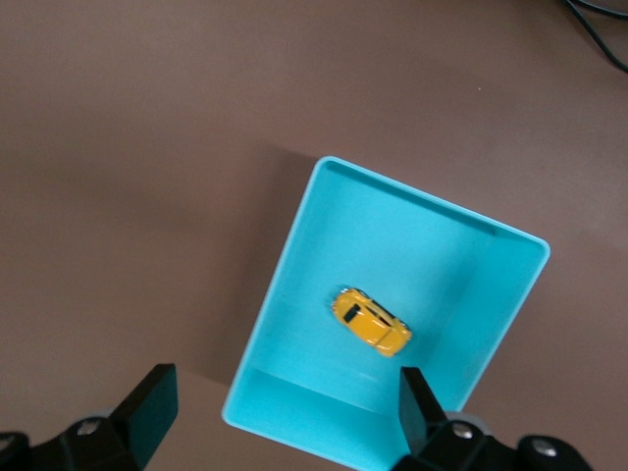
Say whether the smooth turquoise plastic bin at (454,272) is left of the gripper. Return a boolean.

False

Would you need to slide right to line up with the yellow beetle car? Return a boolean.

True

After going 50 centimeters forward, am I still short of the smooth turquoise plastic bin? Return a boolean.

False

